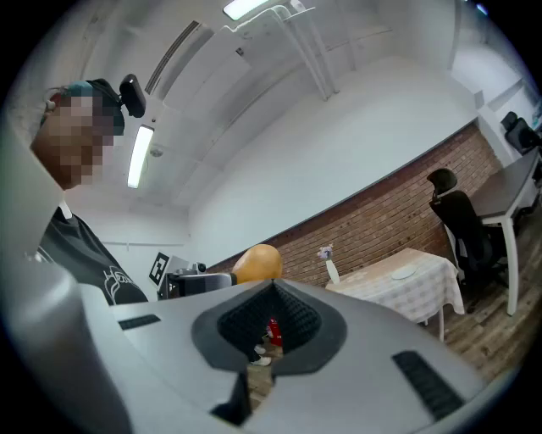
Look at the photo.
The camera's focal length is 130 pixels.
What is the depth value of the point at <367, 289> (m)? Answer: 0.631 m
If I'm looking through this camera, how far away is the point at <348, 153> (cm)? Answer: 119.8 cm
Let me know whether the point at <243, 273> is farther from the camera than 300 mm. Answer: no
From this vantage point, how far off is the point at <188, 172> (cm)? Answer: 227.4 cm
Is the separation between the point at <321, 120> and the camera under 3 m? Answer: yes
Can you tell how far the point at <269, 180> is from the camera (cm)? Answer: 173.2 cm
